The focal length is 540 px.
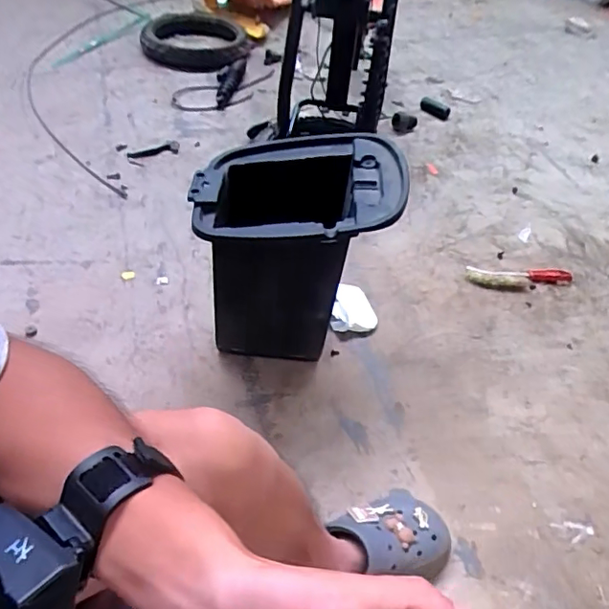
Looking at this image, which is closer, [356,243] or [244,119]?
[356,243]

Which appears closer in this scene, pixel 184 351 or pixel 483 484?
pixel 483 484

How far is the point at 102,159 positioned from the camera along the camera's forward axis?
1.221 metres

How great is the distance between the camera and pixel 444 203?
49.27 inches

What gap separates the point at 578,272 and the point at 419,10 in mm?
1140

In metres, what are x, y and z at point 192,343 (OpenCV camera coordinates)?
(-0.195, 0.068, 0.937)

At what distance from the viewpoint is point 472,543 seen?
0.762 m

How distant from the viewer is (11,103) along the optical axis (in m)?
1.419

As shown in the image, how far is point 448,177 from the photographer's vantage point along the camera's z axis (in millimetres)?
1323

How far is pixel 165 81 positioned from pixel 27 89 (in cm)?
40.3

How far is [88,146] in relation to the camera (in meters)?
1.260

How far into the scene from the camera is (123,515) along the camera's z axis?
0.906ft

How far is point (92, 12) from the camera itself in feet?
5.731

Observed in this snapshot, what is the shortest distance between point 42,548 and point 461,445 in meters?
0.723

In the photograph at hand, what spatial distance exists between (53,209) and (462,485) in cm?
97.0

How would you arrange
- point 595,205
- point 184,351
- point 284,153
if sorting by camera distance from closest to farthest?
point 284,153, point 184,351, point 595,205

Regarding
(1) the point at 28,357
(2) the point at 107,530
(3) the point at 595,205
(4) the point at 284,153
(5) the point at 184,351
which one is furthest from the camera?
(3) the point at 595,205

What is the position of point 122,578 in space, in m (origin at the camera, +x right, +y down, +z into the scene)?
(-0.092, 0.138, 0.270)

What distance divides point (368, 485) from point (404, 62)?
1265 mm

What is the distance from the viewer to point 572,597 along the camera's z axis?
2.360ft

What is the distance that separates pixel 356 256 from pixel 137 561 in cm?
88.6

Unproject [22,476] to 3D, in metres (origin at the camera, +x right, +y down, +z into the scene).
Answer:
(-0.159, 0.097, 0.302)
